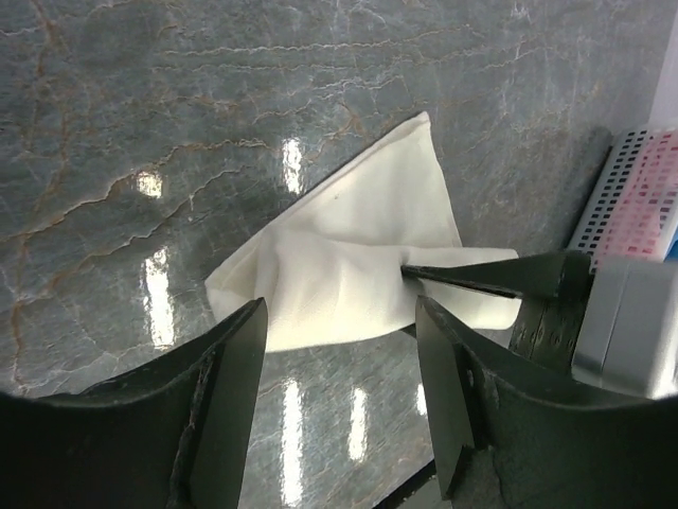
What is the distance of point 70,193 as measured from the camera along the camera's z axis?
5.83 inches

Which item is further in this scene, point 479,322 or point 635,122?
point 635,122

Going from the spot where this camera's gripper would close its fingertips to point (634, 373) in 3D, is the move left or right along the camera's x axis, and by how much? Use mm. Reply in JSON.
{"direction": "right", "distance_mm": 85}

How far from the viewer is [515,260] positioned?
0.207 meters

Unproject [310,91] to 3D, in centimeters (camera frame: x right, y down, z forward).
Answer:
(-1.7, -8.2, 20.7)

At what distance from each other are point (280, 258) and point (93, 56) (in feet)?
0.340

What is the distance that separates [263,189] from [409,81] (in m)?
0.120

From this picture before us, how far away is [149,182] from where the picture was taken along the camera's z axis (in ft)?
0.543

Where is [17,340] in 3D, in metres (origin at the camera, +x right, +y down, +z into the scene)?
(-0.118, 0.030, 0.148)

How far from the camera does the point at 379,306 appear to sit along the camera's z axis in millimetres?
234

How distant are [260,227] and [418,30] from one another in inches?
6.09

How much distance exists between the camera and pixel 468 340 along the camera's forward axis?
0.330ft

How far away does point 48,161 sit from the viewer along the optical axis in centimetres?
14.1

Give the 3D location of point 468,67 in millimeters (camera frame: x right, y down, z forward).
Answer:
(87, -133, 290)

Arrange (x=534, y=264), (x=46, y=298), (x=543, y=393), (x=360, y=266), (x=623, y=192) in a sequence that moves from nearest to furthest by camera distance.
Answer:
1. (x=543, y=393)
2. (x=46, y=298)
3. (x=534, y=264)
4. (x=360, y=266)
5. (x=623, y=192)

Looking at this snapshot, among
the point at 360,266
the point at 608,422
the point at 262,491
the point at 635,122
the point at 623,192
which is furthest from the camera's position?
the point at 635,122

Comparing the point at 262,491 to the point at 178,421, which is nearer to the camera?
the point at 178,421

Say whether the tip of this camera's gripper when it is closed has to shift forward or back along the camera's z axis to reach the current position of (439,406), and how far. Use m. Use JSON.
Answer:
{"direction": "back", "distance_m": 0.036}

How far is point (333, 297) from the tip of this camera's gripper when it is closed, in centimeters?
5.6

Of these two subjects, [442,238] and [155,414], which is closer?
[155,414]

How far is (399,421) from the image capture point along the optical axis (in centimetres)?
34.7

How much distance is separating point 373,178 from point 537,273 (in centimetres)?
10.9

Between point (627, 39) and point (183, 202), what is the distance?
568mm

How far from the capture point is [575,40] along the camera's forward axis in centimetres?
39.8

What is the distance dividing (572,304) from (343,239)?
4.88 inches

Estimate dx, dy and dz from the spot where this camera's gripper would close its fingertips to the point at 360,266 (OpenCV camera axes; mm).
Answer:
(10, -13, 75)

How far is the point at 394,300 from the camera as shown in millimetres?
245
